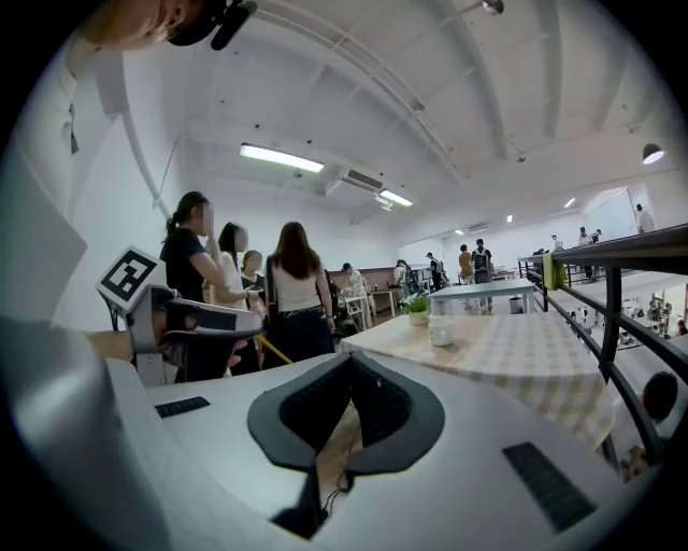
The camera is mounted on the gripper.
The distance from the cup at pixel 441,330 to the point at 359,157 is 3.2 m.
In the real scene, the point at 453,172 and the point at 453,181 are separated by 0.7 m, point to point.
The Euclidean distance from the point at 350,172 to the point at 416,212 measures 3.1 m.
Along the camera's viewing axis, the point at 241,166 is 2.2 m out.
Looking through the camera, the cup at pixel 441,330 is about 0.5 m away.
